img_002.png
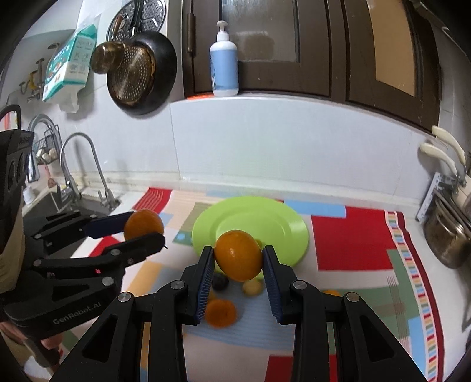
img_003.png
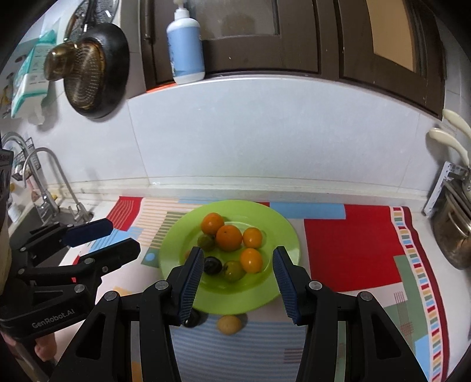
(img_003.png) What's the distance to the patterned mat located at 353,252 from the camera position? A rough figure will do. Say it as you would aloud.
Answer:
ten inches
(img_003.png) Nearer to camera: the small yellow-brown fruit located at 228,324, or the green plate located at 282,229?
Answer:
the small yellow-brown fruit
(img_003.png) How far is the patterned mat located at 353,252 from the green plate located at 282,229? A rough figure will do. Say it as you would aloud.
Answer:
five inches
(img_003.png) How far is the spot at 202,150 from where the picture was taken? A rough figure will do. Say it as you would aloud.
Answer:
thirteen inches
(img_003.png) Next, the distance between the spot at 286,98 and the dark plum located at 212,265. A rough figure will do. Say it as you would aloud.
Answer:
eleven inches
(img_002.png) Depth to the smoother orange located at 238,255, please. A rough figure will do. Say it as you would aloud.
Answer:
four inches
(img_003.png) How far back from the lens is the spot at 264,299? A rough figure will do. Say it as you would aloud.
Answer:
eight inches
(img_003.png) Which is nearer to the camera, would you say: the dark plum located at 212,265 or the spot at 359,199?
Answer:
the dark plum located at 212,265
